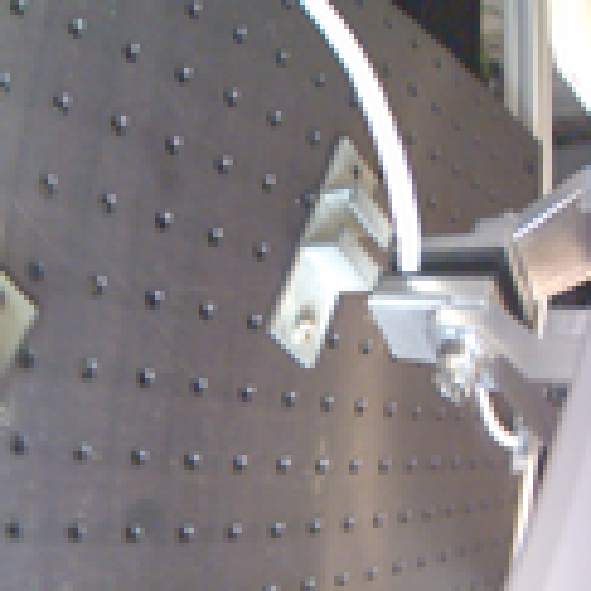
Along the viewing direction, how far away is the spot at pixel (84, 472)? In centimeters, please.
About 18 centimeters from the camera.
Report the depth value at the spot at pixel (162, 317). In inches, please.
It's about 8 inches away.
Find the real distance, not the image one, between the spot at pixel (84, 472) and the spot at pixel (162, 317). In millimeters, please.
~57 millimeters
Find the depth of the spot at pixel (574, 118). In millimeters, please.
Its depth is about 2221 millimeters.
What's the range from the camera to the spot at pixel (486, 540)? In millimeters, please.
Its depth is about 364 millimeters.
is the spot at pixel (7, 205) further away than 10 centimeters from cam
yes
